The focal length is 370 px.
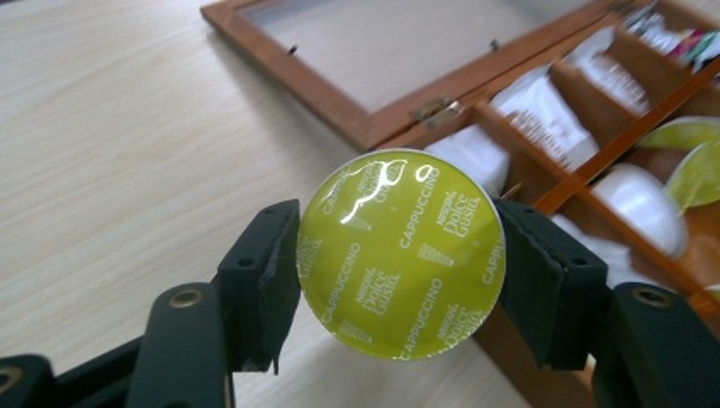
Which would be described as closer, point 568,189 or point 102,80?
point 568,189

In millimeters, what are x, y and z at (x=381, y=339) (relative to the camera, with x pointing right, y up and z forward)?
(5, -31, 85)

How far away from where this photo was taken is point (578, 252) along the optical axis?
73 mm

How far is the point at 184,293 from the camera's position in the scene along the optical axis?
0.067 metres

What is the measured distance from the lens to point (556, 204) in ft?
0.518

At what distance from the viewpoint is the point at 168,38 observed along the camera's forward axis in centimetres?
26.7

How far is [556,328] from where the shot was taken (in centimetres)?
7.2

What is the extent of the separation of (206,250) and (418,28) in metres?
0.229

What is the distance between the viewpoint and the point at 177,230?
192mm

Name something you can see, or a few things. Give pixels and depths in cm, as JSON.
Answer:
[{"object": "yellow-green capsule", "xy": [403, 254], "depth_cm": 8.6}, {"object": "wooden box", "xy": [357, 128], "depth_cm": 17.7}]

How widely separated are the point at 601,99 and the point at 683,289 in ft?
0.340

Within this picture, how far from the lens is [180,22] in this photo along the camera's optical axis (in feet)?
0.908

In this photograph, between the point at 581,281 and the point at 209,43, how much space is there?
0.927 ft

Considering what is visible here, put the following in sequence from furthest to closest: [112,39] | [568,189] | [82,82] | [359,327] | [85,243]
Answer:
[112,39] → [82,82] → [85,243] → [568,189] → [359,327]

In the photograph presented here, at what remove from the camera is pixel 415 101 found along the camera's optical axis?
188mm

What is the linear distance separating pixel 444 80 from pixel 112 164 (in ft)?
0.629

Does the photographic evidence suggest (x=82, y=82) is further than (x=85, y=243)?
Yes

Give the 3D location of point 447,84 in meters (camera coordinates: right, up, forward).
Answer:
(0.047, 0.064, 0.197)
